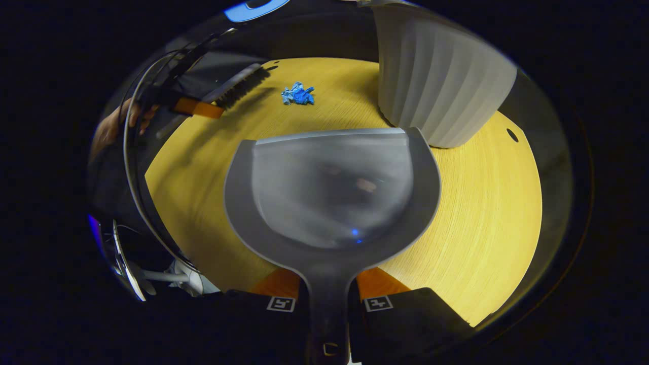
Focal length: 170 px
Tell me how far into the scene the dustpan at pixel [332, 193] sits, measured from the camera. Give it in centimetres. about 16.5 cm
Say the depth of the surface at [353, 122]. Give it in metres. about 0.261 m
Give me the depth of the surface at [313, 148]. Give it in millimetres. about 177 mm
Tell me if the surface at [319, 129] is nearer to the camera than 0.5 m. yes
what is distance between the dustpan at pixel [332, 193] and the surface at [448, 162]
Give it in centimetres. about 19.6 cm
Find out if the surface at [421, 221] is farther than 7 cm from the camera yes
